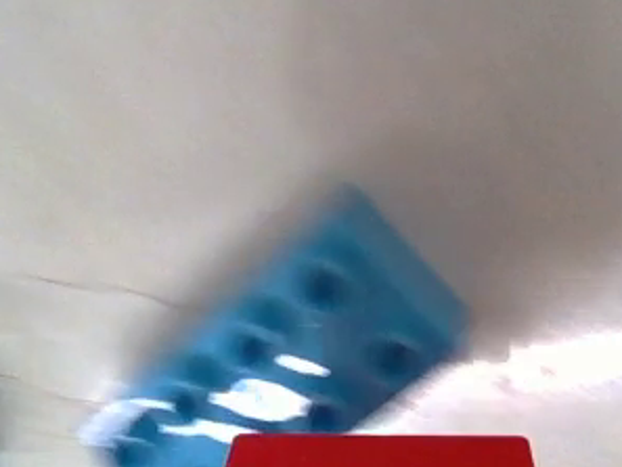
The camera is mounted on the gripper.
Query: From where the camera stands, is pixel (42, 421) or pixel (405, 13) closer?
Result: pixel (405, 13)
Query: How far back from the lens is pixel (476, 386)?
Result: 150 millimeters
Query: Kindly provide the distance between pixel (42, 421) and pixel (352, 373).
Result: 77 millimeters
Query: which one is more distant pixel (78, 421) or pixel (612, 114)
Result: pixel (78, 421)
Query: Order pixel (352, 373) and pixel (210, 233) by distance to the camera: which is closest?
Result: pixel (352, 373)
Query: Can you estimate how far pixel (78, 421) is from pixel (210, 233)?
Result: 52 millimeters
